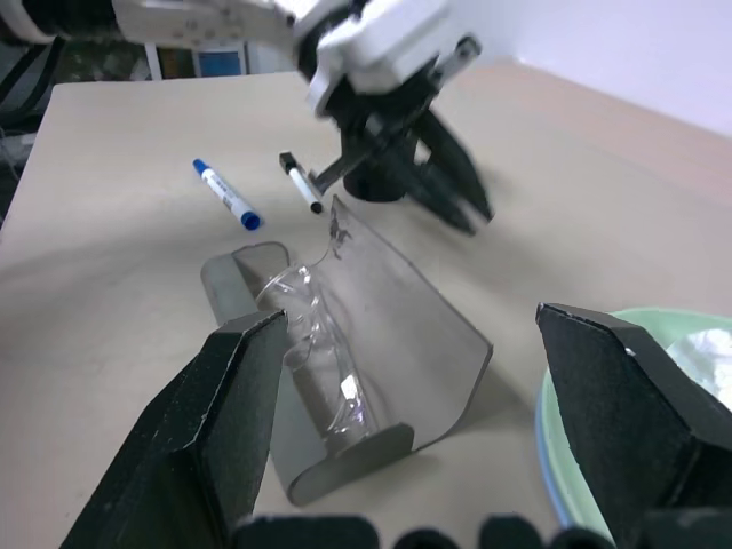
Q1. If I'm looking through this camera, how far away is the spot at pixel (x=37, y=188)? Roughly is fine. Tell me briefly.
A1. Roughly 15 in from the viewpoint.

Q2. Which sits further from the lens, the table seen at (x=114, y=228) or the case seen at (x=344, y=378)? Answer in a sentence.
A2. It would be the table.

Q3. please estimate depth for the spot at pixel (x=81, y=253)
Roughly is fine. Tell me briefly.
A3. About 12 in.

